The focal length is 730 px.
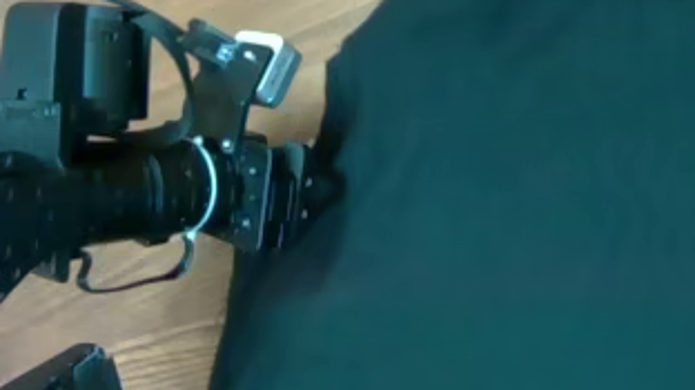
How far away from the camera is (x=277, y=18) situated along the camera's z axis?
62.2cm

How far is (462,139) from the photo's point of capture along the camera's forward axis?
518 mm

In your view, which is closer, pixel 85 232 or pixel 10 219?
pixel 10 219

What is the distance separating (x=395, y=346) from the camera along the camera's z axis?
49.7 cm

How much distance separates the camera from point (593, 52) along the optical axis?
492 mm

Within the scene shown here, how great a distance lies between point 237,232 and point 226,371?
13.5 centimetres

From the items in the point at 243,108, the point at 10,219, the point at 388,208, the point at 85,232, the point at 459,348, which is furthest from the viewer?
the point at 388,208

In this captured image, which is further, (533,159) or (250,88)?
(533,159)

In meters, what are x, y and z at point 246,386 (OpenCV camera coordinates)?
(-0.069, 0.134, 0.536)

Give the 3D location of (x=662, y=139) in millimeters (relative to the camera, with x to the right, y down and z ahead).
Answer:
(208, -36, 456)

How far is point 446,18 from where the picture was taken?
0.549 metres

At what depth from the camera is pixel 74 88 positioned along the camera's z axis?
0.361m

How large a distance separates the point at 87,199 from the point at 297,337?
218 millimetres

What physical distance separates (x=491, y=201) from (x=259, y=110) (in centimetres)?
21.5

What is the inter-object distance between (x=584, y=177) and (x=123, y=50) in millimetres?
295

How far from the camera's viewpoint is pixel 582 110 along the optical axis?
0.484 m

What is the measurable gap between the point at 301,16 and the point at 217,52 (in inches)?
7.31

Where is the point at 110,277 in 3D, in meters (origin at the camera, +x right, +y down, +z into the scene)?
(-0.190, 0.065, 0.617)

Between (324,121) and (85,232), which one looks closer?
(85,232)

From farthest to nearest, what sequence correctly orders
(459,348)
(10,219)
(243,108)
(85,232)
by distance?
(459,348) → (243,108) → (85,232) → (10,219)

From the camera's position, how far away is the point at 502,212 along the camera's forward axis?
490 millimetres

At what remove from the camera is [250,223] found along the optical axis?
1.510 ft

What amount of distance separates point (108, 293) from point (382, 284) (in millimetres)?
238
